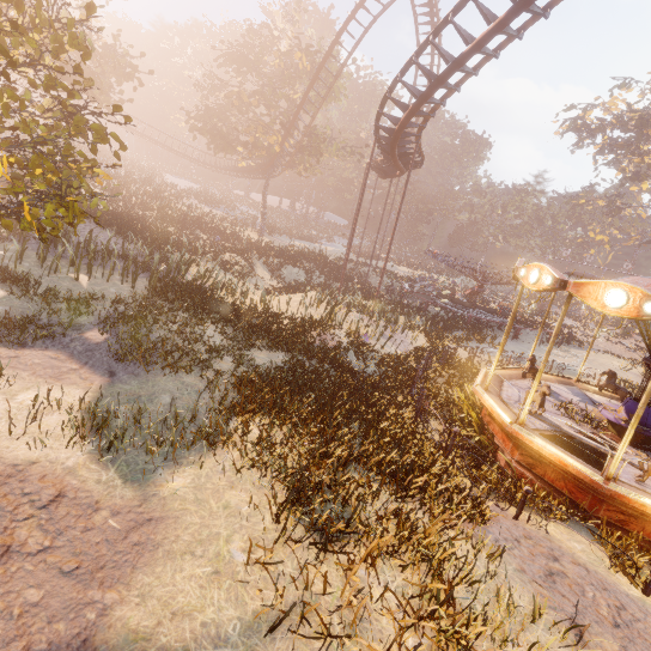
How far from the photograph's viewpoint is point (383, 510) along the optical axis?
564 centimetres

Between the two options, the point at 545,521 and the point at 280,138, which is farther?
the point at 280,138

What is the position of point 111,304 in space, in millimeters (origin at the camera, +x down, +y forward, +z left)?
(-591, 10214, 5846)

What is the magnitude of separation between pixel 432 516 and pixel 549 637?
178 cm

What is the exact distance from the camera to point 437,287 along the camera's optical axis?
3327 cm

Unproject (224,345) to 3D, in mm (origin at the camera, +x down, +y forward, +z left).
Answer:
(543, 10944, 2927)

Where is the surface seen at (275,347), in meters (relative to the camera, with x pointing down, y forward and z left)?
(0.73, 13.19, 1.74)

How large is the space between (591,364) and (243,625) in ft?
86.4

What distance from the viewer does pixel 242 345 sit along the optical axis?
39.8ft

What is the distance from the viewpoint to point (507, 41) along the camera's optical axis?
1283 centimetres

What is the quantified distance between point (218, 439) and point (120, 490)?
67.7 inches

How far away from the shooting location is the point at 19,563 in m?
3.84

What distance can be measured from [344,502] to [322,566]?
125cm

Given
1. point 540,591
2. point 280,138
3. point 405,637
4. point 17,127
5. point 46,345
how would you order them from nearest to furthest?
1. point 405,637
2. point 17,127
3. point 540,591
4. point 46,345
5. point 280,138

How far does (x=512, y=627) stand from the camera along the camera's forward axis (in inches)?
186

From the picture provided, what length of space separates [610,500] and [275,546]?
7166 mm

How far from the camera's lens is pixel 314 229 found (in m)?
75.4

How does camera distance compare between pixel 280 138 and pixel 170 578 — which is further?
pixel 280 138

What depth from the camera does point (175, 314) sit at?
38.3 ft

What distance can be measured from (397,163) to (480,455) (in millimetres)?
15678

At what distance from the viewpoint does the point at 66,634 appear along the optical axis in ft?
11.1

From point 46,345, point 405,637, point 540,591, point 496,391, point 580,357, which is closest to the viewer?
point 405,637

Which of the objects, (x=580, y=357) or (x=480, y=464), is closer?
(x=480, y=464)
